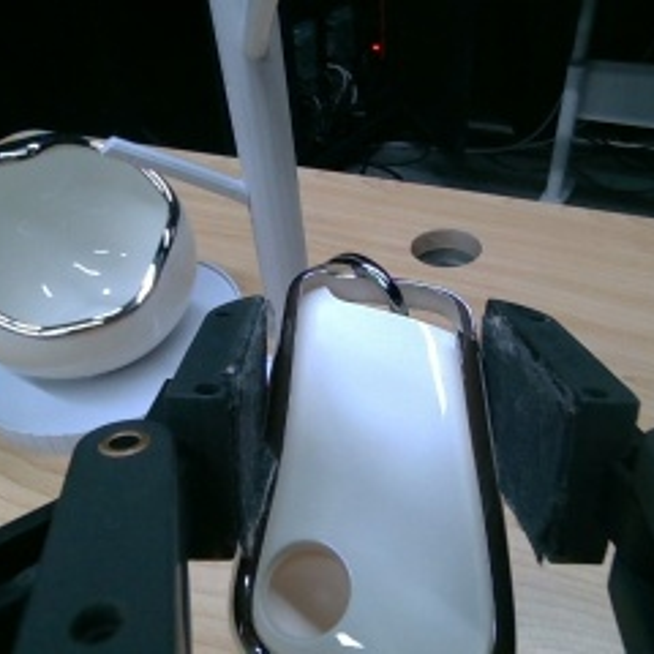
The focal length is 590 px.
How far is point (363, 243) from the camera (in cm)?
43.7
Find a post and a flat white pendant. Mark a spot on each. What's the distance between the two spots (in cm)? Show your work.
Post: at (262, 151), depth ≈ 19.6 cm
Flat white pendant: at (377, 464), depth ≈ 8.3 cm
Difference across the image ≈ 8.2 cm
Depth difference = 19.6 - 8.3 = 11.3 cm
Straight-line distance = sqrt(difference across the image^2 + depth difference^2) = sqrt(8.2^2 + 11.3^2) = 14.0 cm
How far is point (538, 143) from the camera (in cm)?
191.4
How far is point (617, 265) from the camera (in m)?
0.389
